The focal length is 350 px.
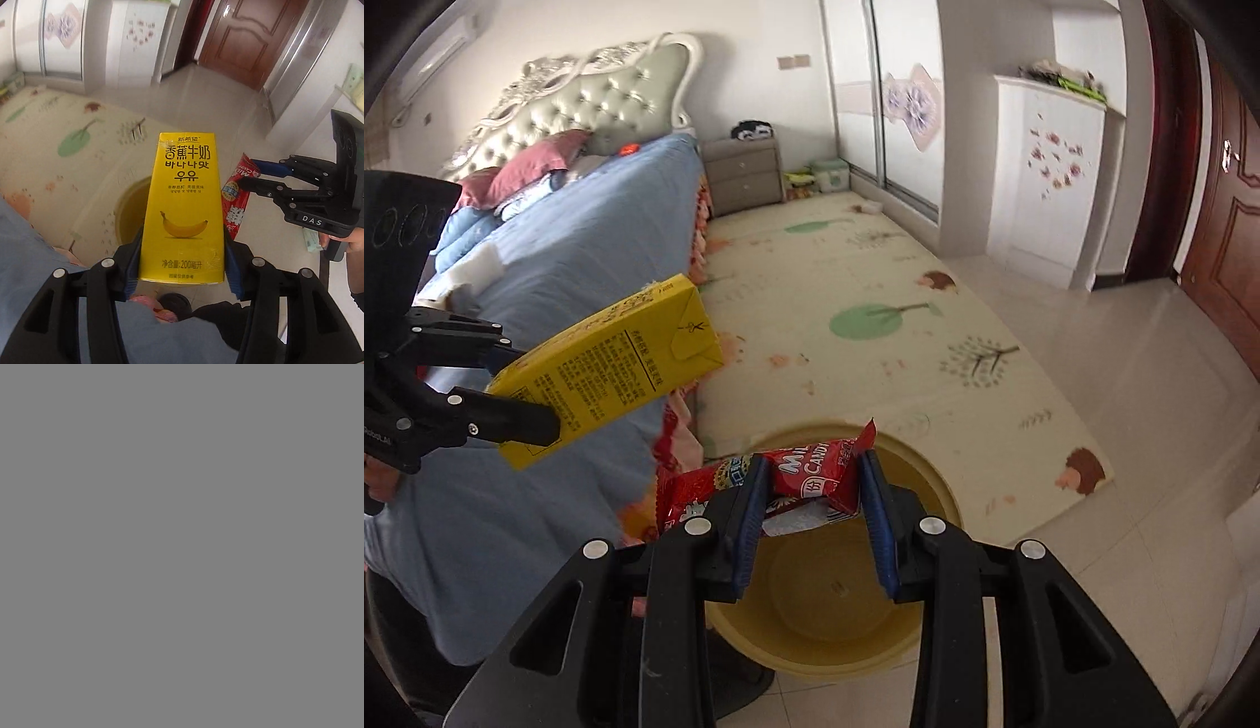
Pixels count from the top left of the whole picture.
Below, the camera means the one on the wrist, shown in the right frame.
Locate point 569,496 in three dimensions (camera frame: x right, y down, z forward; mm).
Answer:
(-194, 95, 216)

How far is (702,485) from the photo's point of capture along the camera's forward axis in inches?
5.16

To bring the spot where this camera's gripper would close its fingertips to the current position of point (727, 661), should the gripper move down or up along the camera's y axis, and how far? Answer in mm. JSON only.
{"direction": "down", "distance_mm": 373}

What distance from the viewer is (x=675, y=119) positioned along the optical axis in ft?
4.74

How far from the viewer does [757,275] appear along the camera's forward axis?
119.3cm

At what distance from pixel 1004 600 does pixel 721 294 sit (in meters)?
1.18

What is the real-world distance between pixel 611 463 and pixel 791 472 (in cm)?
27.1

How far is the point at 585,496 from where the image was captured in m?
0.24

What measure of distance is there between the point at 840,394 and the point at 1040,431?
0.48 m

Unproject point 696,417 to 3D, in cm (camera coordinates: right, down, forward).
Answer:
(-26.8, 9.6, 77.9)

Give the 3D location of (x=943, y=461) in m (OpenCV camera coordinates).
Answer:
(0.265, 0.170, 0.639)

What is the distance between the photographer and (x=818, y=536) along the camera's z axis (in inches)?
19.14

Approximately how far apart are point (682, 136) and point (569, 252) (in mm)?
1499

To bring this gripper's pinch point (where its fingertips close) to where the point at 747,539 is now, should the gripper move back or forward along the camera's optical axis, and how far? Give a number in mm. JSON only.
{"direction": "back", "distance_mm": 50}

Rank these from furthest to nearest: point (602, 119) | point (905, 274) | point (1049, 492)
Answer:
point (602, 119)
point (905, 274)
point (1049, 492)

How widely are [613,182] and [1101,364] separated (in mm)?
1415

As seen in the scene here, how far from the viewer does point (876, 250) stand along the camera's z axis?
4.097ft

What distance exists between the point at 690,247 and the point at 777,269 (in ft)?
1.26

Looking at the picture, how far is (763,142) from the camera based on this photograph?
4.852ft

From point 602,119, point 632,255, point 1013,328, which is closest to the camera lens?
point 632,255

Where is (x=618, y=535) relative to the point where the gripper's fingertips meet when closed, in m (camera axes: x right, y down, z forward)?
(-0.178, 0.109, 0.127)

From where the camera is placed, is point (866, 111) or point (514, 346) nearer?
point (514, 346)

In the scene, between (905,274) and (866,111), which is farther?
(866,111)

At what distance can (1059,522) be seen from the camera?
0.50m

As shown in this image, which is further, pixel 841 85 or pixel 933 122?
pixel 841 85

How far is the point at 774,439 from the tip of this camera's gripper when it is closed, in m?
0.28

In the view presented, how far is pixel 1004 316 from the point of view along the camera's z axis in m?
0.93
